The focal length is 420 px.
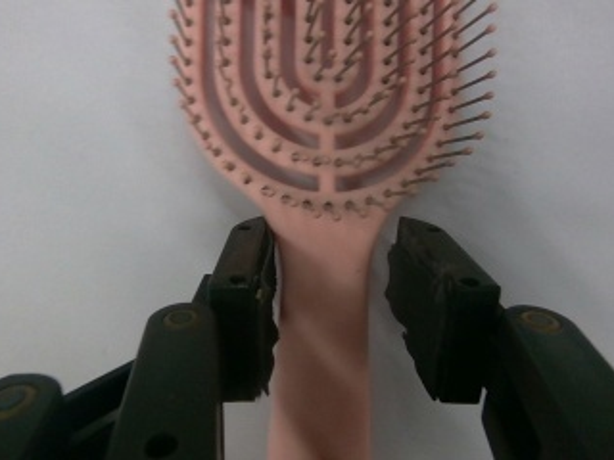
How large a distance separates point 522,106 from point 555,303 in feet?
0.189

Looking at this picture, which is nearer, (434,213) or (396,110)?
(396,110)

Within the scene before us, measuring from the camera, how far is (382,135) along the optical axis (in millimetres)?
87

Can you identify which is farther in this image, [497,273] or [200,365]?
[497,273]

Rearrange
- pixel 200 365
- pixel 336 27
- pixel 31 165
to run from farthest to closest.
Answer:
pixel 31 165
pixel 336 27
pixel 200 365

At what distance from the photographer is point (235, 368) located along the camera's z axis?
7.3cm

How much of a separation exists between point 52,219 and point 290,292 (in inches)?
2.71

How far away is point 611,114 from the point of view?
119 mm

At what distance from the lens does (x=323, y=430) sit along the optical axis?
9.2cm

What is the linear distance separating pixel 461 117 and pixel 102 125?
0.096 meters

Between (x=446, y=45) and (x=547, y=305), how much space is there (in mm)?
82

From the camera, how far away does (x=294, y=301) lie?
0.089 metres

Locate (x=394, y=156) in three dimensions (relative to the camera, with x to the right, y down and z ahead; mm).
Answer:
(18, -15, 88)

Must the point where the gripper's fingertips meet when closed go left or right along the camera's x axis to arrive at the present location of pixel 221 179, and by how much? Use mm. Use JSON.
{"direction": "left", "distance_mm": 28}

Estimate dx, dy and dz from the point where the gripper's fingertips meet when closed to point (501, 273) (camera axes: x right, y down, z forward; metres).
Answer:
(0.051, 0.004, 0.009)

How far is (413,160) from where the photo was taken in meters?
0.088

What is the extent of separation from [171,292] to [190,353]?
0.057 meters

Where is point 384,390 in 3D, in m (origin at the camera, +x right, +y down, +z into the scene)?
(0.023, 0.047, 0.122)

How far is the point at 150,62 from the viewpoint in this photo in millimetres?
106

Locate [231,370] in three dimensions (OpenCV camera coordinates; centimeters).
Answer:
(-1.3, 2.5, 7.3)

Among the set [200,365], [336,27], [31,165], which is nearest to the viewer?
[200,365]

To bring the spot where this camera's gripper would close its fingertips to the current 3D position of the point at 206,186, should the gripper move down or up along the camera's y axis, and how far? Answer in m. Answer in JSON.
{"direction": "up", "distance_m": 0.020}

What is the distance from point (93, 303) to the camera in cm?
11.1

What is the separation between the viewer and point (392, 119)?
0.286 ft

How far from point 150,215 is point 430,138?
7.3 centimetres

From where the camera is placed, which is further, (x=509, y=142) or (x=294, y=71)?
(x=509, y=142)

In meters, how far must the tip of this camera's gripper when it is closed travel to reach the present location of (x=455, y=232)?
0.038
